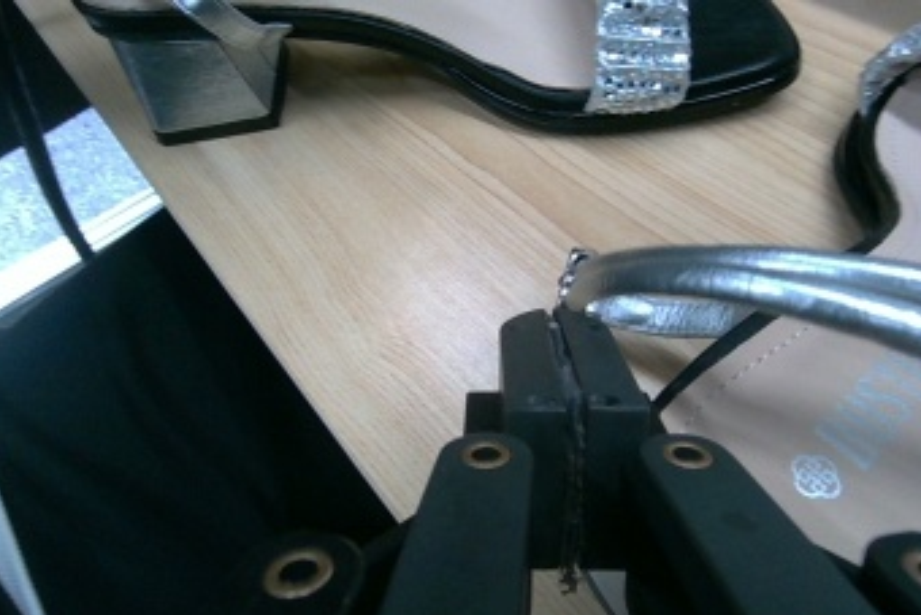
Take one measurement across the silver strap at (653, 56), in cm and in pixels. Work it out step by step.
Actual span ≈ 2.9 cm
Endpoints: (597, 56), (689, 56)
Span in pixels = 689 - 597 = 92 px
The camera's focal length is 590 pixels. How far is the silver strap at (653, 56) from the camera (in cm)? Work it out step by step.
Depth = focal length * actual span / span in pixels = 590 * 2.9 / 92 = 18.6 cm
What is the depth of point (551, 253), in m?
0.178
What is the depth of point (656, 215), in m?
0.182
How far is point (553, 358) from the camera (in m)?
0.093
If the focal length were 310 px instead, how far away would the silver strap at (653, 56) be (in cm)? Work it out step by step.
Depth = focal length * actual span / span in pixels = 310 * 2.9 / 92 = 9.8 cm
